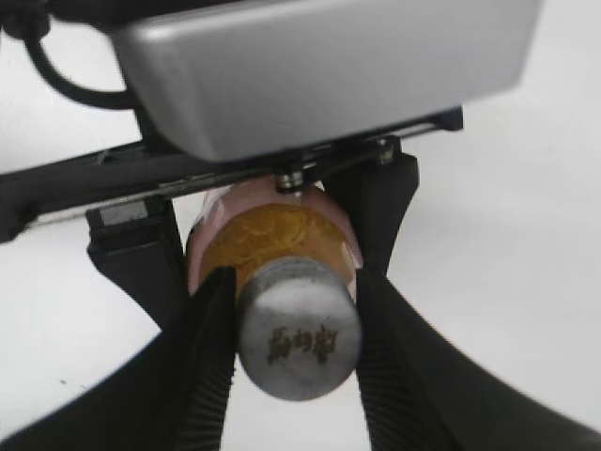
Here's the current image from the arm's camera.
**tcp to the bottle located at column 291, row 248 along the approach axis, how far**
0.014 m.

